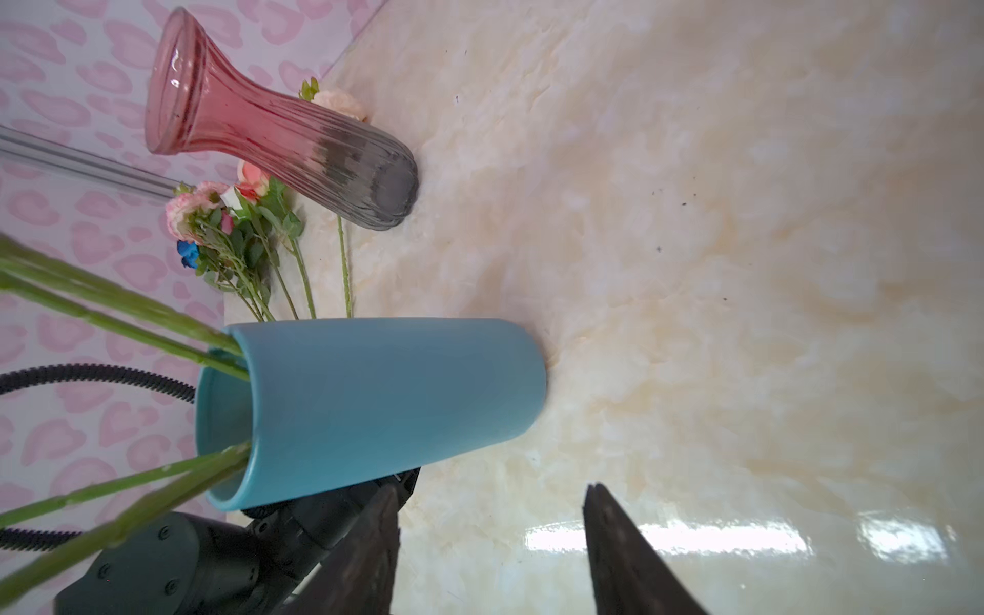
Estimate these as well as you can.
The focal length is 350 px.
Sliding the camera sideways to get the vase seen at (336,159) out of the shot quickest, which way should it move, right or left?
right
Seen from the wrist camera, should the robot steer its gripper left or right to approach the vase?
left
